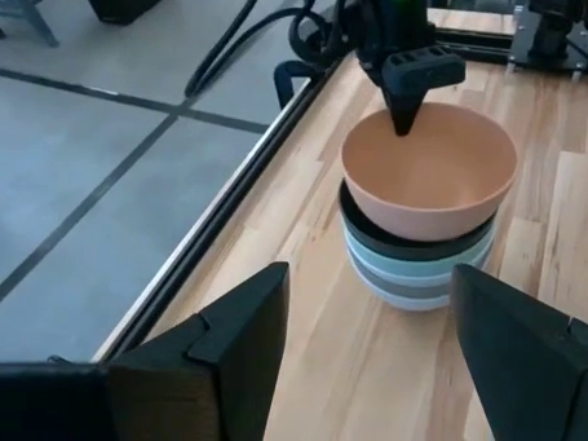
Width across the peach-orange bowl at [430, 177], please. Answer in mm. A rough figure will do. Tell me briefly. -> 142 millimetres wide.
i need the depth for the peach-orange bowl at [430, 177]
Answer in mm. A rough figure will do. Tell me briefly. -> About 405 millimetres.
